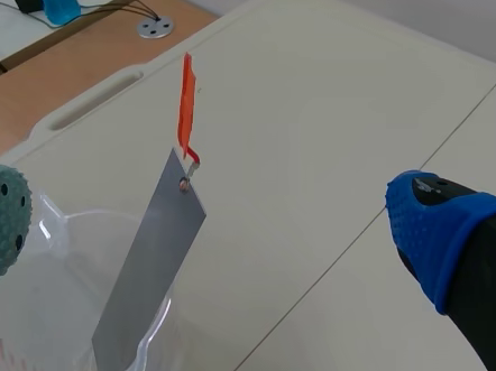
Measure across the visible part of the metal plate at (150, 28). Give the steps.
Physical span ≈ 7.2 cm
Opposite edges: (137, 30), (172, 25)
Apparent span = √((172 − 137)² + (30 − 25)²) = 35 px
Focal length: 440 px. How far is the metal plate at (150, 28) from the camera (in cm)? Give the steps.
Distance from the camera = focal length × physical span / apparent span = 440 × 7.2 / 35 = 90.5 cm
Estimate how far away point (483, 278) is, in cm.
8.4
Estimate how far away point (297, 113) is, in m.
0.390
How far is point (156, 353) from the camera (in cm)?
26.8
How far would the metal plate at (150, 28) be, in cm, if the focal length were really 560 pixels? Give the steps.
Distance from the camera = focal length × physical span / apparent span = 560 × 7.2 / 35 = 115.2 cm
